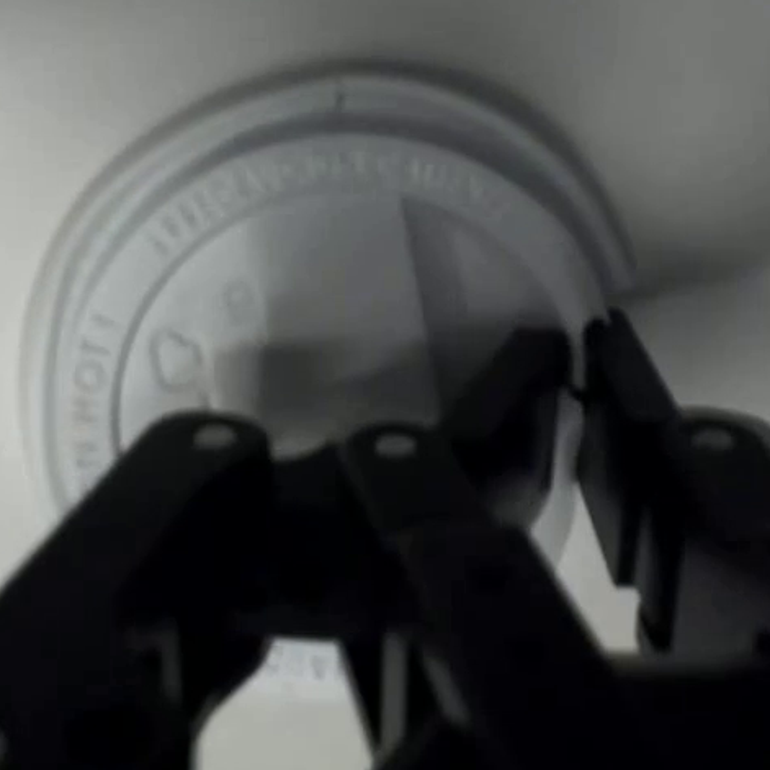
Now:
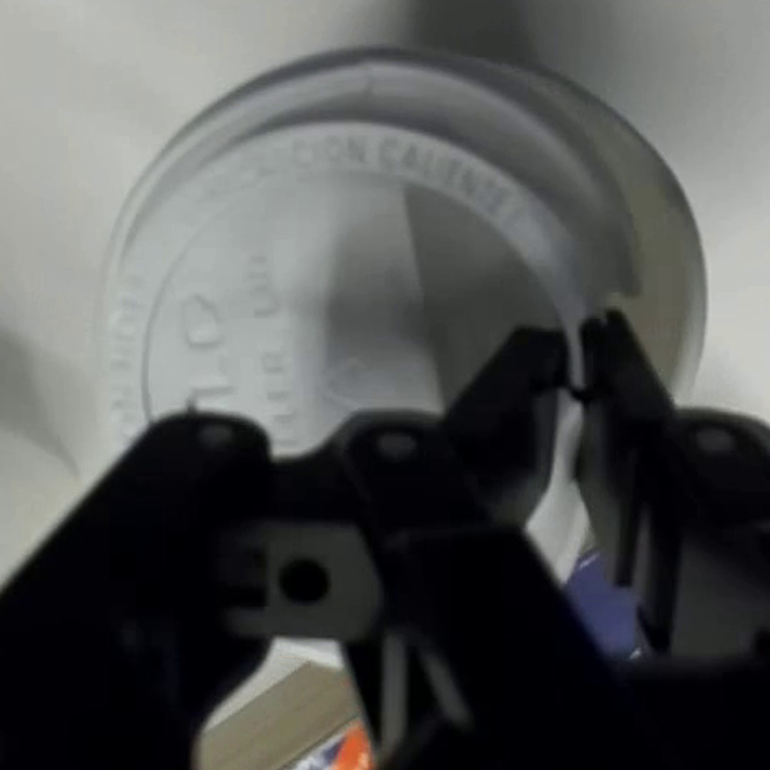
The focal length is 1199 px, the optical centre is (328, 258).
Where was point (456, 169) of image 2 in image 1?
moved
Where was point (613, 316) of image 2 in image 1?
on the gripper
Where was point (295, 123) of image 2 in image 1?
moved
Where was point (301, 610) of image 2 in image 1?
on the gripper
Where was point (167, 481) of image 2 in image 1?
on the gripper
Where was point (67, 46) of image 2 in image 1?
out of view
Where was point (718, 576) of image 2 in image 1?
on the gripper
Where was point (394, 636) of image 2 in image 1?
on the gripper
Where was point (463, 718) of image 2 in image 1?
on the gripper
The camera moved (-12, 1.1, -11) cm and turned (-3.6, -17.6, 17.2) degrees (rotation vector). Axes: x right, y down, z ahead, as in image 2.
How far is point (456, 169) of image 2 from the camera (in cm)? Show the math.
Match in image 1: it moved, so can't triangulate
Depth ≈ 17.8 cm
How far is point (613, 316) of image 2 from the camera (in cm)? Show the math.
Match in image 1: it moves with the camera, so can't triangulate
Depth ≈ 16.5 cm
